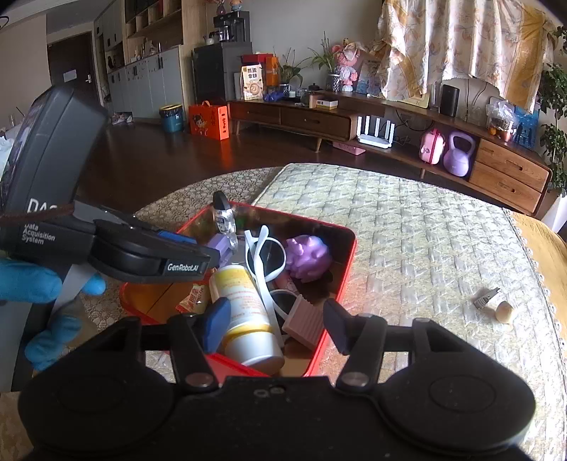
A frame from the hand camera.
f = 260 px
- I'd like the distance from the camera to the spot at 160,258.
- Around 0.13 m.
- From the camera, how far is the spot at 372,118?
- About 1.60 m.
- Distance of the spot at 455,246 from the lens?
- It's roughly 0.34 m from the lens.
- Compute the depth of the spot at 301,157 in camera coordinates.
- I'd estimate 1.81 m.
